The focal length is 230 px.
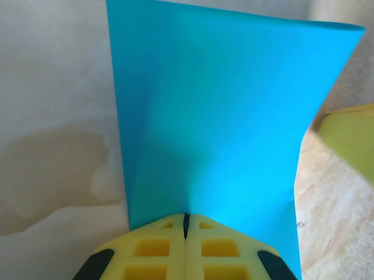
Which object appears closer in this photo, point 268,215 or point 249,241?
point 249,241

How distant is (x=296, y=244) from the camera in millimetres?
129

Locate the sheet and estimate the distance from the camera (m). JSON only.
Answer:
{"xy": [216, 111], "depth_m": 0.073}

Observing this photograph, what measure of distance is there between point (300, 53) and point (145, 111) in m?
0.062

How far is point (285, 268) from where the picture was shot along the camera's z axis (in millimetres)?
56

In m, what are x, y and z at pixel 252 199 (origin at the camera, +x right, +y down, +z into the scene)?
(0.031, 0.026, 0.103)

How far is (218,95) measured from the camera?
71 millimetres

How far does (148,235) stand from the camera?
7.2 centimetres

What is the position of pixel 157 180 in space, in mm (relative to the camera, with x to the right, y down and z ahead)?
(-8, 12, 71)

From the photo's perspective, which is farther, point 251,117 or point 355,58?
point 355,58

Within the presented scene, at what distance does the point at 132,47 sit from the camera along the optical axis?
5.3 centimetres

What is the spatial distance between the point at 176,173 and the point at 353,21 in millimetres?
104

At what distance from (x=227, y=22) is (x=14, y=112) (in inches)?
2.21

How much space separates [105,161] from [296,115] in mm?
78

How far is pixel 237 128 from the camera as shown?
0.080 metres

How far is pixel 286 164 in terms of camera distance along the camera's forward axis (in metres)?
0.106

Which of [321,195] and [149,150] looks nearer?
[149,150]

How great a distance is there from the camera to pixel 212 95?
0.070 meters
